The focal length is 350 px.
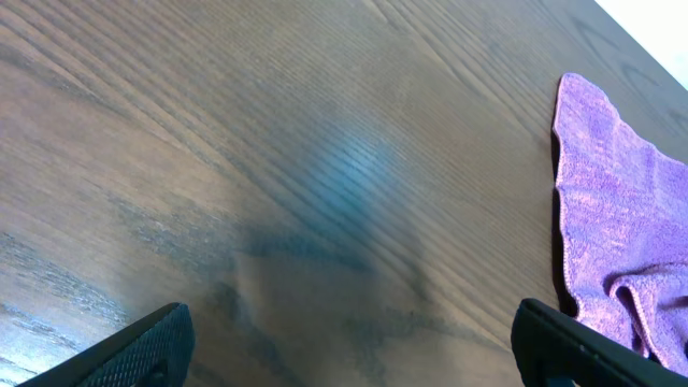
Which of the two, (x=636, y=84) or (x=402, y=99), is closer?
(x=402, y=99)

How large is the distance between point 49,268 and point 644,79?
0.646 meters

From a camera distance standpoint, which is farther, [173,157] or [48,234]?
[173,157]

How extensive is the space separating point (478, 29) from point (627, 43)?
322mm

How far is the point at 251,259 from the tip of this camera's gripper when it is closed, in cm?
8.5

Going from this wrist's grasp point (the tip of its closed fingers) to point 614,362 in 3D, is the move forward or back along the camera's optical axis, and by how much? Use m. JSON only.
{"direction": "back", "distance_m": 0.034}

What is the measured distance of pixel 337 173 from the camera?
0.671 ft

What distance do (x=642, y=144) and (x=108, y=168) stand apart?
493 mm

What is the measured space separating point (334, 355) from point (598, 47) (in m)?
0.498

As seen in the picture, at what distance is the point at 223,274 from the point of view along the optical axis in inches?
6.29

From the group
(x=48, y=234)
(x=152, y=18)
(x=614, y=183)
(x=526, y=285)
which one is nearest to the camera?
(x=48, y=234)

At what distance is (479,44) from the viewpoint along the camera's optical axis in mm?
318

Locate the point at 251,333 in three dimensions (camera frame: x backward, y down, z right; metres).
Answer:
(-0.157, 0.063, -0.043)

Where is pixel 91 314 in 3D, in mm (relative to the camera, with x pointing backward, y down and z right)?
(-134, 47, -99)

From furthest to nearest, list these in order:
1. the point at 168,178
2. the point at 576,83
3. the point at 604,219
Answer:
the point at 576,83 > the point at 604,219 > the point at 168,178

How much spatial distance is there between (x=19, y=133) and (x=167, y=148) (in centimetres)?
5.5

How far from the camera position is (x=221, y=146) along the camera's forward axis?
180 millimetres

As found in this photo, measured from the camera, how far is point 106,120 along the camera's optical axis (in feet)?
0.524

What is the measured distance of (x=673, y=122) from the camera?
0.461 m

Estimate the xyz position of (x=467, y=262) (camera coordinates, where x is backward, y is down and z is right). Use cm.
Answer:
(-22.5, 4.4, 7.8)

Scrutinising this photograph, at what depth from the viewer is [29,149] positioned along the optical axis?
0.470 feet

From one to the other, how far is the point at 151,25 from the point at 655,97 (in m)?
0.591

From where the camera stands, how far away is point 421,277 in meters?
0.206

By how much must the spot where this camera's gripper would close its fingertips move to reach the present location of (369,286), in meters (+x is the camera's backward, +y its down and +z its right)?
(-0.094, 0.016, 0.013)

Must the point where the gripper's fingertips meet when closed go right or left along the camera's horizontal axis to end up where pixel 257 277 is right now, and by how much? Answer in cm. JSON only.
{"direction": "left", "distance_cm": 4.2}

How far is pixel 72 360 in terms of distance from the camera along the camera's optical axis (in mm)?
63

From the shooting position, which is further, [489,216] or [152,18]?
[489,216]
